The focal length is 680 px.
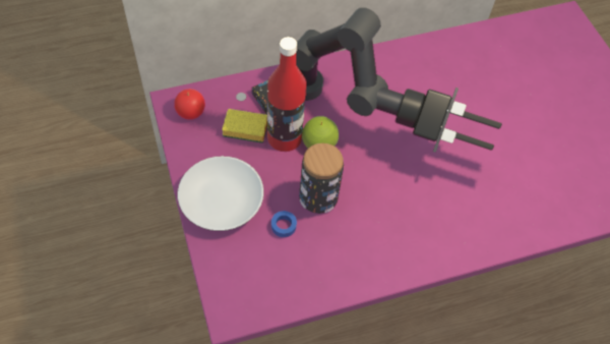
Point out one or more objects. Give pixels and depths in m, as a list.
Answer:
- bottle (286, 101): 1.337 m
- bowl (221, 192): 1.421 m
- jar (320, 178): 1.295 m

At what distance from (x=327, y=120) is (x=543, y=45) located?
0.62m

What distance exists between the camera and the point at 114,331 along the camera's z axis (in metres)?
2.03

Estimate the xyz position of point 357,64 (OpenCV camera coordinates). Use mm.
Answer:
(103, -211, 1348)

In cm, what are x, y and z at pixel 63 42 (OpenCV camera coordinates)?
(-93.5, -50.2, 262.2)

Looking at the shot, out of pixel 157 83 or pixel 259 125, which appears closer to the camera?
pixel 259 125

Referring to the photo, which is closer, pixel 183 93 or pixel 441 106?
pixel 441 106

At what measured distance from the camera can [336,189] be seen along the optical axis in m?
1.35

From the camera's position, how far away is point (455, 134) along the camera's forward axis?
1353mm

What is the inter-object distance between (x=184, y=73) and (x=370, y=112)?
2.674ft

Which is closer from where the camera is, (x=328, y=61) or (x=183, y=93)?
(x=183, y=93)

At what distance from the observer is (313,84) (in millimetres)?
1546

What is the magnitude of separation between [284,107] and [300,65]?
0.16 m

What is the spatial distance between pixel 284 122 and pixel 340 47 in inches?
7.43

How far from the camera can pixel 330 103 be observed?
1565mm

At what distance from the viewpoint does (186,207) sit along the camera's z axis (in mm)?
1380

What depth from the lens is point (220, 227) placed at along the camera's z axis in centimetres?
135.9

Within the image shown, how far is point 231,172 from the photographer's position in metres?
1.44
